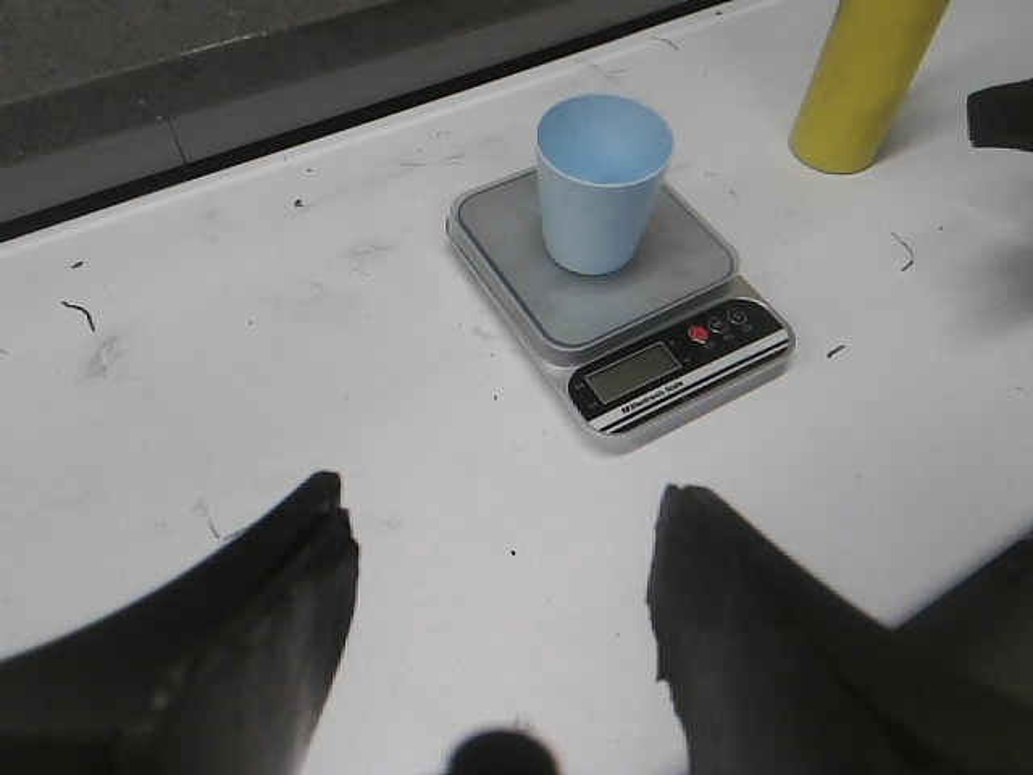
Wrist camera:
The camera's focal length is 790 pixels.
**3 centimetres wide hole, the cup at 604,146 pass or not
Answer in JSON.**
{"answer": false}

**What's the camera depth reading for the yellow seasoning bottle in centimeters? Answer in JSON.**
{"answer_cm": 51.1}

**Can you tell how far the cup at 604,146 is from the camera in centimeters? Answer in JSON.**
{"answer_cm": 46.3}

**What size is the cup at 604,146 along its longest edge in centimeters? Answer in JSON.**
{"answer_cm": 10.1}

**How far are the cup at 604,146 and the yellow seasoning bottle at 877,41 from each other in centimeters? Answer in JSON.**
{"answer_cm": 20.2}

